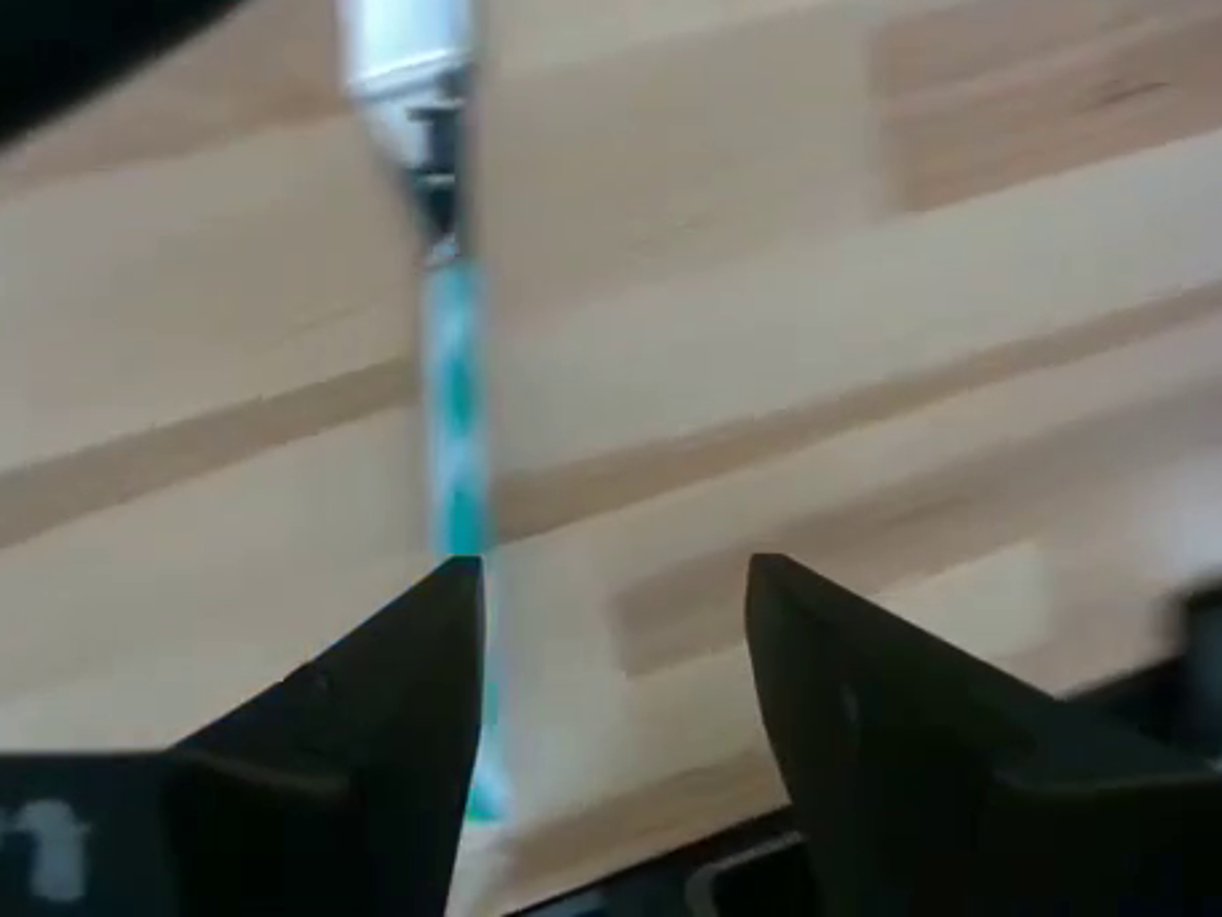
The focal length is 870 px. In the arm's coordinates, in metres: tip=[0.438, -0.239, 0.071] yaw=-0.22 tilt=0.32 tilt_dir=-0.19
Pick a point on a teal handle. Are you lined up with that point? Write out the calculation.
Teal handle: pixel (455, 437)
Going straight down, the gripper lands at: (489, 428)
Error right in the picture ≈ -0.007 m
Error up in the picture ≈ -0.001 m
Picture right, in the arm's axes = (cos(yaw), sin(yaw)) = (cos(-0.22), sin(-0.22)) = (0.976, -0.218)
Picture up, in the arm's axes = (-sin(yaw), cos(yaw)) = (0.218, 0.976)
Move = error right · picture right + error up · picture up = -0.007 · (0.976, -0.218) + (-0.001) · (0.218, 0.976) = (-0.007, 0.001) m
New position = tip + move = (0.438, -0.239) + (-0.007, 0.001) = (0.431, -0.238) m
Length of the move = √((-0.007)² + 0.001²) = 0.007 m
Lined up (within 0.02 m)? 0.007 < 0.02, so yes
